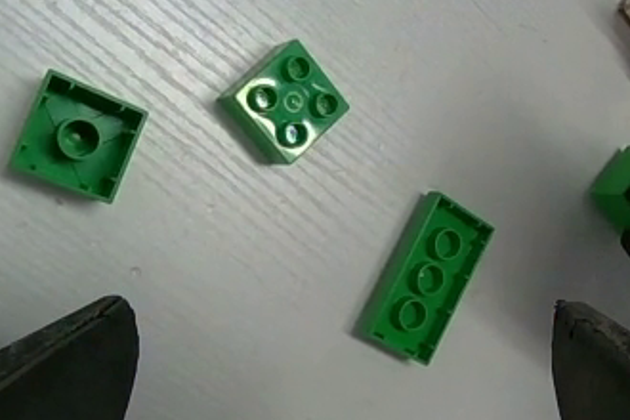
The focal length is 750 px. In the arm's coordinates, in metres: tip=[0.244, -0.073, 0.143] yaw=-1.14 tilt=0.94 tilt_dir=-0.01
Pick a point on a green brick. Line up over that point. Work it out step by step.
Green brick: pixel (440, 252)
Spot straight below the gripper: (166, 257)
Offset right in the picture ≈ 0.109 m
Offset up in the picture ≈ -0.002 m
Picture right, in the arm's axes = (cos(yaw), sin(yaw)) = (cos(-1.14), sin(-1.14)) = (0.418, -0.909)
Picture up, in the arm's axes = (-sin(yaw), cos(yaw)) = (0.909, 0.418)
Move = offset right × picture right + offset up × picture up = 0.109 × (0.418, -0.909) + (-0.002) × (0.909, 0.418) = (0.044, -0.100) m
Target = tip + move = (0.244, -0.073) + (0.044, -0.100) = (0.288, -0.173) m
Length of the move = √(0.044² + (-0.100)²) = 0.109 m
Lined up to begin with (within 0.02 m)? 0.109 ≥ 0.02, so no
